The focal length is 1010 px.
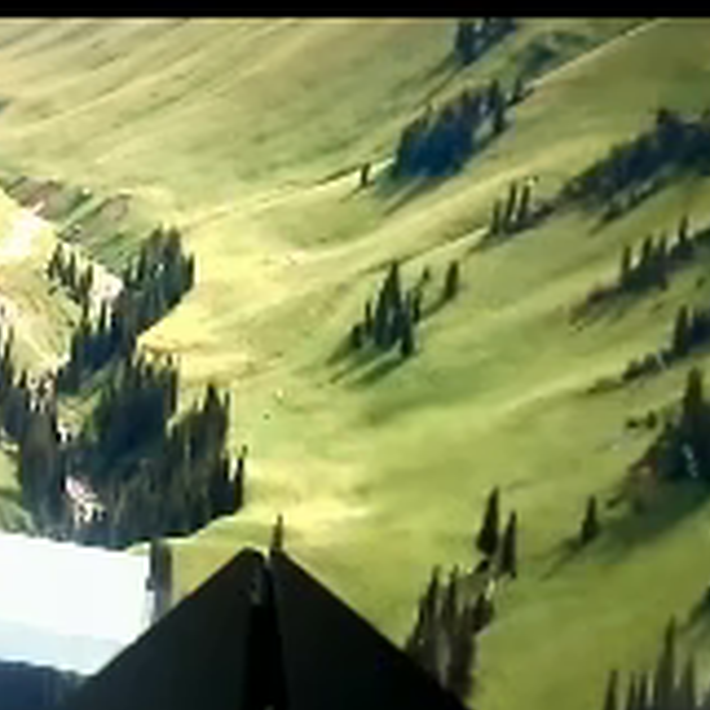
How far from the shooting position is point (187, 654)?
11.8cm

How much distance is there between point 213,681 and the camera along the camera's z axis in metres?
0.11

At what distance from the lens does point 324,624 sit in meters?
0.13

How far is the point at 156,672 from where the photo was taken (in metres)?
0.11

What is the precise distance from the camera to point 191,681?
111 millimetres

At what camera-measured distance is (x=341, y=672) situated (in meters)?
0.12
